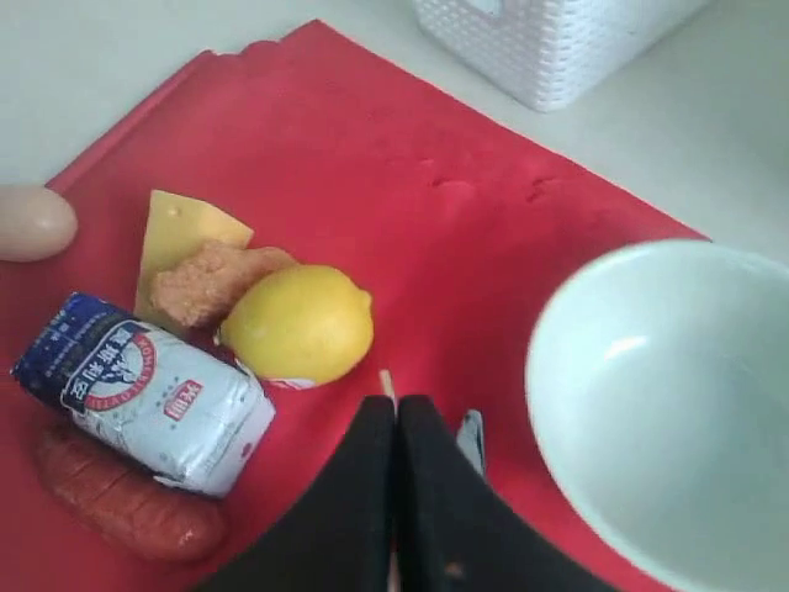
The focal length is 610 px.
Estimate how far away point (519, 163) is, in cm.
34.1
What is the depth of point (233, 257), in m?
0.292
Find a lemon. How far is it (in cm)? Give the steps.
Position in the image: (300, 329)
Edges: (262, 377), (344, 274)
Apparent size = √((344 − 262)² + (377 − 274)²) = 132 px
Real size ≈ 5.7 cm
Distance = focal length × real size / apparent size = 610 × 5.7 / 132 = 26.3 cm
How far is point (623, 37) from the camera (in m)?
0.353
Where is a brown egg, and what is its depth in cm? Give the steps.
Position in the image: (37, 218)
Edges: (38, 186), (38, 259)
Apparent size = 259 − 186 = 73 px
Real size ≈ 3.8 cm
Distance = focal length × real size / apparent size = 610 × 3.8 / 73 = 31.8 cm
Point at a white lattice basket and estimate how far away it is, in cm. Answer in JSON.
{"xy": [546, 49], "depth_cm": 31.7}
